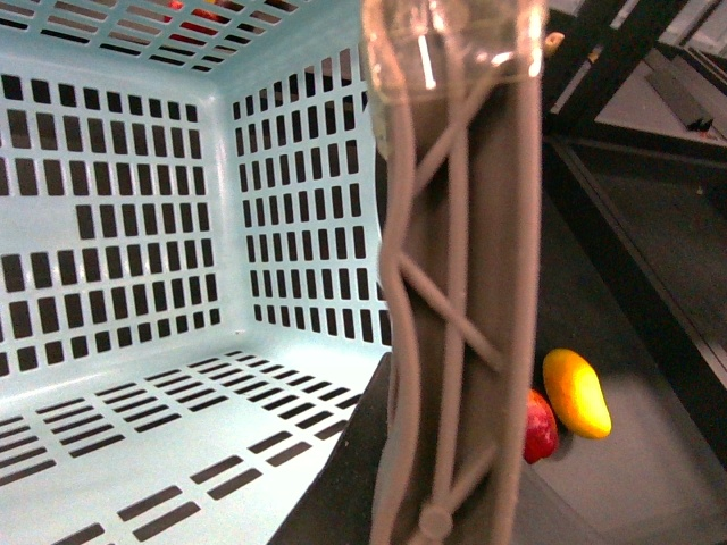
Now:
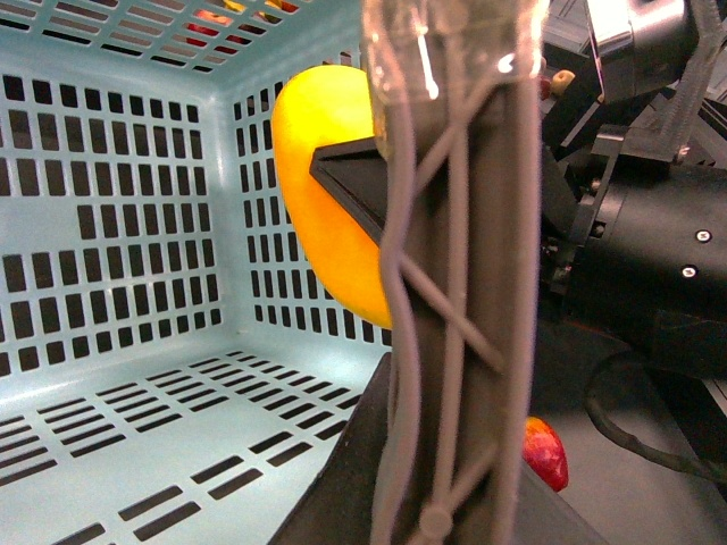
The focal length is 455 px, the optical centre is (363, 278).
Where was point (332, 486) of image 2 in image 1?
on the gripper
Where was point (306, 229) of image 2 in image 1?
moved
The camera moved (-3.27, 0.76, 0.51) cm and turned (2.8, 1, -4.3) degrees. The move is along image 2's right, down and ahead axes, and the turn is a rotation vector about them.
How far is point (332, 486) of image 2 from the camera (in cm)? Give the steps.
Match in image 1: it moves with the camera, so can't triangulate
Depth: about 6.4 cm
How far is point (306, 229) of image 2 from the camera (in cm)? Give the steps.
Match in image 1: it moved, so can't triangulate
Depth: about 15.4 cm
